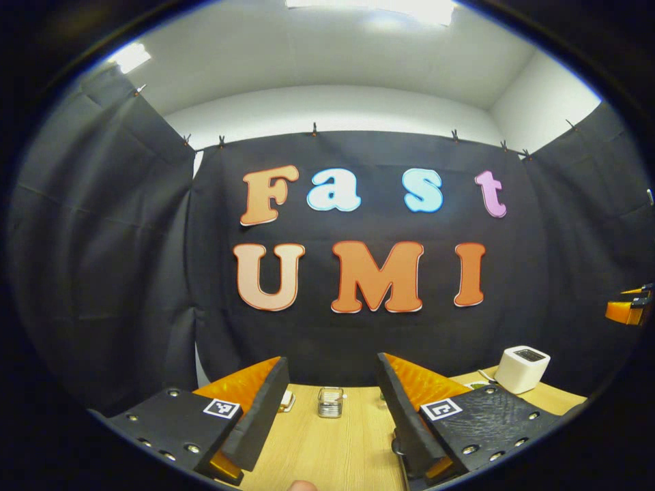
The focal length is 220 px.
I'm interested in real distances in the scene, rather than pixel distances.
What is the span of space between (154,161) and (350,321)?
119.2 centimetres

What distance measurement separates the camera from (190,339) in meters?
0.733

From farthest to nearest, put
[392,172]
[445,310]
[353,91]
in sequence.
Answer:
[353,91], [392,172], [445,310]

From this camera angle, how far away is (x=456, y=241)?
77.6 cm

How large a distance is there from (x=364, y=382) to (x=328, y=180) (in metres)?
1.007

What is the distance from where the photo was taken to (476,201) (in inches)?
30.74

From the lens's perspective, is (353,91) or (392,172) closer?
(392,172)

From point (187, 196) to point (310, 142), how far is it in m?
0.680

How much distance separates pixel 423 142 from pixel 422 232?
1.729ft

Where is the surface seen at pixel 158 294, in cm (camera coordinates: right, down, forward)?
(-68.9, 22.0, 67.1)

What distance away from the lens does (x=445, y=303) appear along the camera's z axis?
0.752m

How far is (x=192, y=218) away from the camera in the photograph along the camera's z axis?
904mm

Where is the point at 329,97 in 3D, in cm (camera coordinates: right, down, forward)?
(0.8, -104.4, 105.6)

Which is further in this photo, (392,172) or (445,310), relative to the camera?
(392,172)

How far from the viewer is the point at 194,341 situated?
75.2 cm

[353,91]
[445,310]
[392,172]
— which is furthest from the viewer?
[353,91]

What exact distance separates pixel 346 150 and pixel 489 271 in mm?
875

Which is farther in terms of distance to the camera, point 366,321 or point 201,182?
point 201,182

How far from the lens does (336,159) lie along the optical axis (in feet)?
2.955

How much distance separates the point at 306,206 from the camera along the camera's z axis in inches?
34.89

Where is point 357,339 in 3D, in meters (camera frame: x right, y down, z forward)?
(0.119, 0.431, 0.797)

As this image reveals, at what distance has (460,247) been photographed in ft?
2.509

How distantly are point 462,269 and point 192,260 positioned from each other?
1.174 m
